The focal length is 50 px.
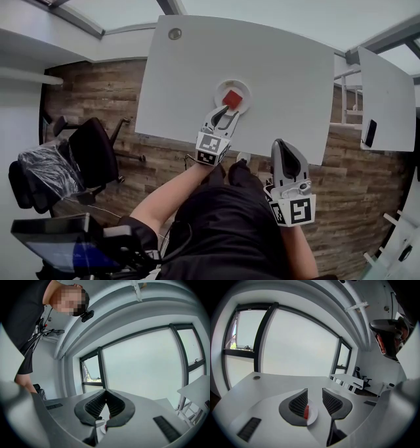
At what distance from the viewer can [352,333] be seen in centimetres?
106.9

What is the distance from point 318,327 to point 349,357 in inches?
62.68

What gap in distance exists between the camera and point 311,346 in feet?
3.008

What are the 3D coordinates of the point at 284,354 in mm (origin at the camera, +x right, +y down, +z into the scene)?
(-472, -149, 706)

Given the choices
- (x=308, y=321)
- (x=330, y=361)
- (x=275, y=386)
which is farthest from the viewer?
(x=330, y=361)

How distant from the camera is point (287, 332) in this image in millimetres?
640

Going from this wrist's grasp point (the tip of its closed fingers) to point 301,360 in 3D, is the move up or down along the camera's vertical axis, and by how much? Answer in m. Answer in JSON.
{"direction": "up", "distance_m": 0.129}

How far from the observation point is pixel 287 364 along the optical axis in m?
0.763

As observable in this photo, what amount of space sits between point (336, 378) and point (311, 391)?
0.604m

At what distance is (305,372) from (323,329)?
1.029 m

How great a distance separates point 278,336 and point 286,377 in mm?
640

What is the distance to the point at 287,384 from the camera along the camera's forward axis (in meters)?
0.333

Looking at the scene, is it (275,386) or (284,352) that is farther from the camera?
(284,352)

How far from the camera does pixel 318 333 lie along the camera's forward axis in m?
0.927

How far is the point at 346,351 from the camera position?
5.055 feet

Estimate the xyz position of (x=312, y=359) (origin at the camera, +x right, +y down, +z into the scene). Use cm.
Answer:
(-4.2, -9.9, 99.5)

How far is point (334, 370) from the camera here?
1.337 meters

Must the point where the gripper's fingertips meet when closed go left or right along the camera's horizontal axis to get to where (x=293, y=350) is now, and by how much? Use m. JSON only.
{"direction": "left", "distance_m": 0.364}

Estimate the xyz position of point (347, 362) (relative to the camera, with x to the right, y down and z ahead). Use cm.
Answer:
(128.5, -7.5, 174.6)

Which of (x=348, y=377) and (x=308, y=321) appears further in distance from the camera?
(x=348, y=377)

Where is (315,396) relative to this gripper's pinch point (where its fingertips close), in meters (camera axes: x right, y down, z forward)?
(-0.002, 0.158, 0.182)

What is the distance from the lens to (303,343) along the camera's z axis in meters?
0.815

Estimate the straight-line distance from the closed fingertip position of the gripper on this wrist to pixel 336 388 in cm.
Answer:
43.5

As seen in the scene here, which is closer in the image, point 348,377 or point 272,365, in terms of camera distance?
point 272,365

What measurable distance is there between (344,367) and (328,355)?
953 millimetres

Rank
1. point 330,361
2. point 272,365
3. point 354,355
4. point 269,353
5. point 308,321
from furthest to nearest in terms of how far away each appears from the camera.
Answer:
point 354,355 → point 330,361 → point 308,321 → point 272,365 → point 269,353

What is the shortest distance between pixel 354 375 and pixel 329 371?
1482mm
